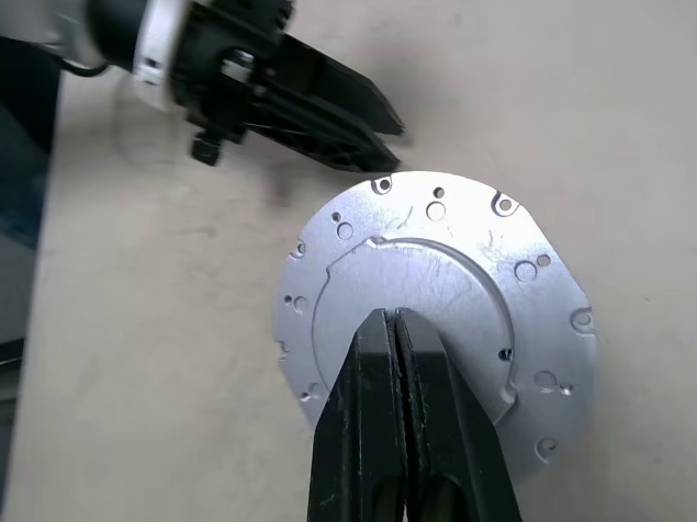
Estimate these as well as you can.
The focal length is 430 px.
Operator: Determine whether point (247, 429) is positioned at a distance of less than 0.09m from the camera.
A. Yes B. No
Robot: B
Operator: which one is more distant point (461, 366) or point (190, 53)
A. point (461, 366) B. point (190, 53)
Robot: B
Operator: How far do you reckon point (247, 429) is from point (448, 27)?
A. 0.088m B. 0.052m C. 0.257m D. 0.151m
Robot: C
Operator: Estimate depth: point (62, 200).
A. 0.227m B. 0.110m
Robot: A
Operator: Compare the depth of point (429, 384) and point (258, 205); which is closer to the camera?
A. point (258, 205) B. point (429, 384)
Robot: B
